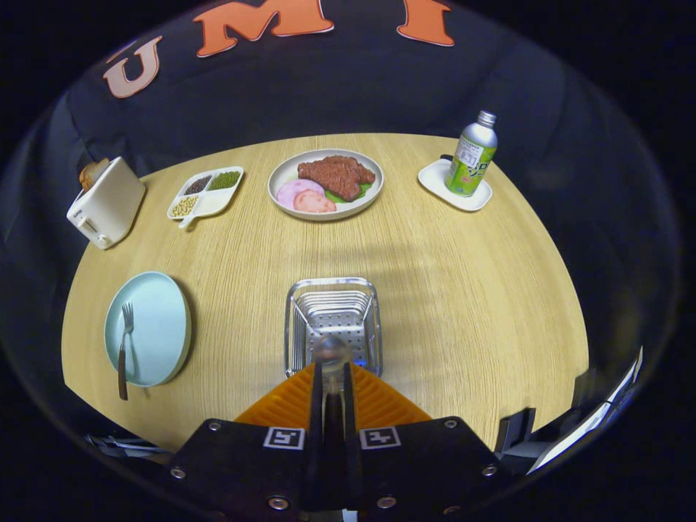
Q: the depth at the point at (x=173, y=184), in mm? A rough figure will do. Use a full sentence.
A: The point at (x=173, y=184) is at a depth of 484 millimetres.
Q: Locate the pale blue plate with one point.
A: (x=156, y=326)
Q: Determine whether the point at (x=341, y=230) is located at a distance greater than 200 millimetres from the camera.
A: Yes.
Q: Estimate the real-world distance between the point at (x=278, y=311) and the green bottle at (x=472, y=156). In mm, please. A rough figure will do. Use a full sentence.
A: The green bottle at (x=472, y=156) lies at a distance from the point at (x=278, y=311) of about 375 millimetres.
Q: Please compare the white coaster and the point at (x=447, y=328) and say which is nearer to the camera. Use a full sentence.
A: Measured from the camera, the closer of the white coaster and the point at (x=447, y=328) is the point at (x=447, y=328).
